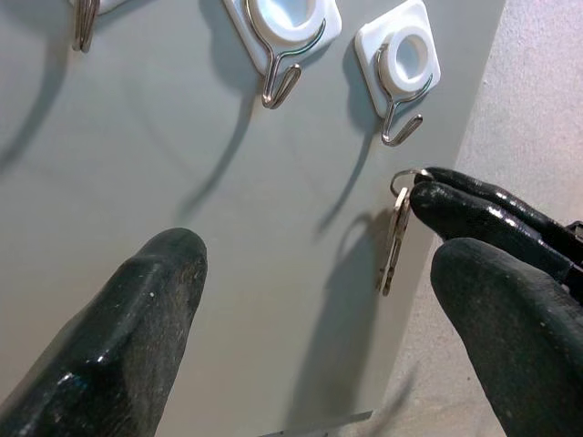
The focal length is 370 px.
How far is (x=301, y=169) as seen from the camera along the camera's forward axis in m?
0.168

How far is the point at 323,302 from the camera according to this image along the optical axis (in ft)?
0.650

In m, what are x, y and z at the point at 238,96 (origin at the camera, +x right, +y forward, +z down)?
(-0.022, 0.145, -0.048)

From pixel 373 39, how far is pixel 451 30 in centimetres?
5.4

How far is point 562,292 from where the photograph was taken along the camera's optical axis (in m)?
0.069

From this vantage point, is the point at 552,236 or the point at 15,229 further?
the point at 552,236

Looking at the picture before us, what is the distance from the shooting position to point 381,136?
0.184 metres

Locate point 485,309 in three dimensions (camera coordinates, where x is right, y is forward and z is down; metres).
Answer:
(0.041, 0.079, 0.020)

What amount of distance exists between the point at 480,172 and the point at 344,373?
0.156m

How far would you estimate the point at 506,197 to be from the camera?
0.166 m

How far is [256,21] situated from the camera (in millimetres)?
136

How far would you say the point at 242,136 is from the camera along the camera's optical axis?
0.151m

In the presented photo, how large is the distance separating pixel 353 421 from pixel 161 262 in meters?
0.223

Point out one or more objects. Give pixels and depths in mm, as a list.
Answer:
- keys [396, 239]: 210 mm

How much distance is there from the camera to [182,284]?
81 millimetres

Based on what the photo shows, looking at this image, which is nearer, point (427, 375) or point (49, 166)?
point (49, 166)

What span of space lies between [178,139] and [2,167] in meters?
0.056
